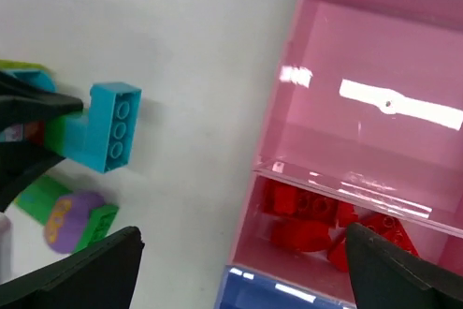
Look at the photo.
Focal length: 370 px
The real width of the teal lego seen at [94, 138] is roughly 2.1 in.
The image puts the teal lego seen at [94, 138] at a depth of 10.6 in.
